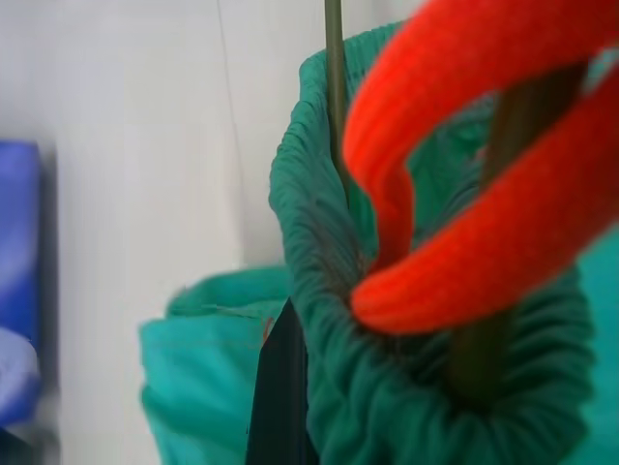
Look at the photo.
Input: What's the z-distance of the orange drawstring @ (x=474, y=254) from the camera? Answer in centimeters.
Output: 4.7 centimeters
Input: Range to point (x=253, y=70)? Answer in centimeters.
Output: 23.6 centimeters
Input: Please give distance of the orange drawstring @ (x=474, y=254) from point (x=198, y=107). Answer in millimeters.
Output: 252 millimeters
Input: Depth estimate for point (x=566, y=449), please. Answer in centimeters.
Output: 8.7 centimeters
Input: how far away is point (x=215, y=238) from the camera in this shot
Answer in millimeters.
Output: 245 millimeters
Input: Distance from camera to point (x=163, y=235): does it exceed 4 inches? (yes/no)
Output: Yes
